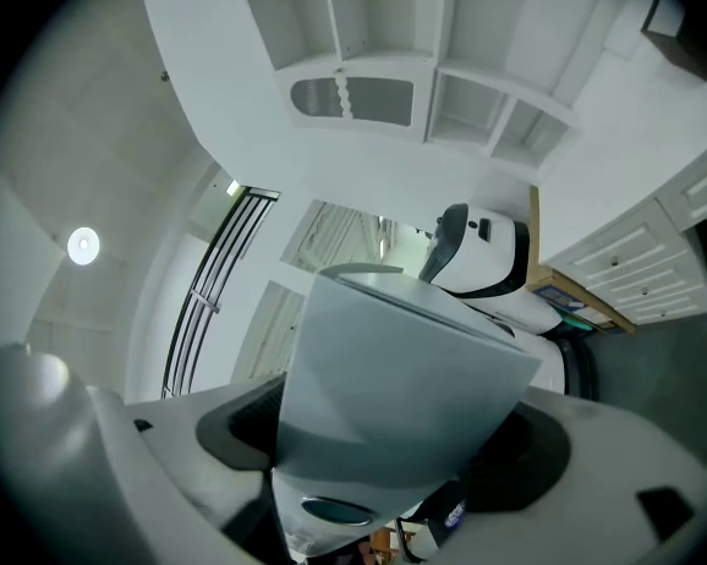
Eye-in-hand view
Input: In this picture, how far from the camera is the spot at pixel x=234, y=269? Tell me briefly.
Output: Depth: 233cm.
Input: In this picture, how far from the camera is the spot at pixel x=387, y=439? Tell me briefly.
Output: Depth: 5cm.
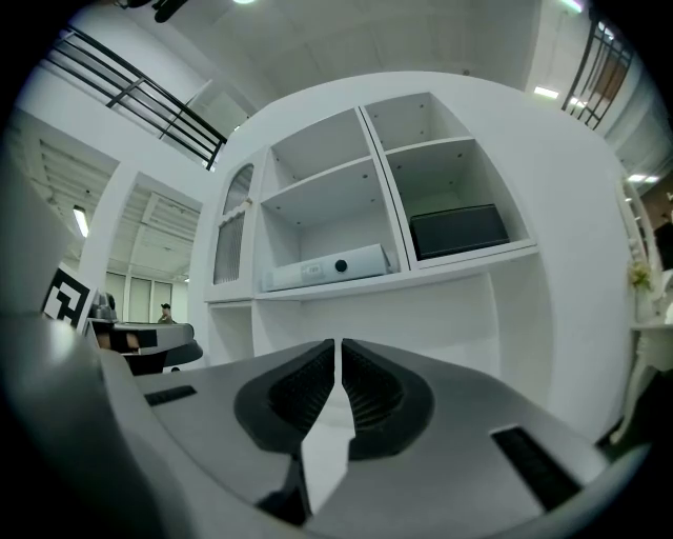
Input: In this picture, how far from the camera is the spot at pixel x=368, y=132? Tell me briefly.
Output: Depth: 40cm.
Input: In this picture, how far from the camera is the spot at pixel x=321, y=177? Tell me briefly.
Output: Depth: 43cm.
